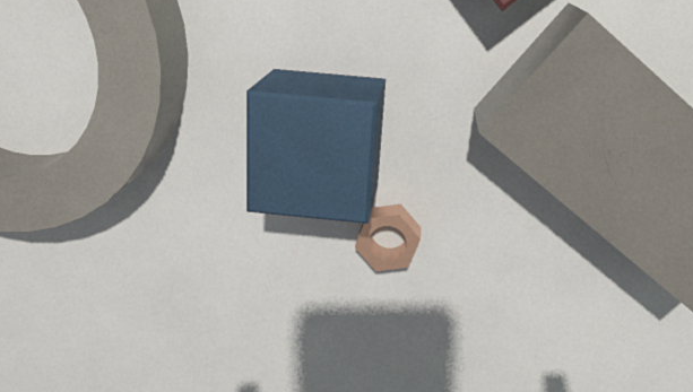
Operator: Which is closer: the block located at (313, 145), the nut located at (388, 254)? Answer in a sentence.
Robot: Depth-wise, of the block located at (313, 145) and the nut located at (388, 254), the nearer is the block.
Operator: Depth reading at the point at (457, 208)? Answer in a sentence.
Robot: Measured from the camera, the point at (457, 208) is 23.4 cm away.
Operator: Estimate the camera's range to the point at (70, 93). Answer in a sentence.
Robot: The point at (70, 93) has a depth from the camera of 23.7 cm.
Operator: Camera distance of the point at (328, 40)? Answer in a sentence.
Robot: The point at (328, 40) appears at a camera distance of 22.1 cm.
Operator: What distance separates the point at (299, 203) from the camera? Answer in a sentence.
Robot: From where the picture was taken, the point at (299, 203) is about 20.2 cm away.
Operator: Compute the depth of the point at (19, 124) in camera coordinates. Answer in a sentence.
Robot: From the viewpoint of this photo, the point at (19, 124) is 24.4 cm away.
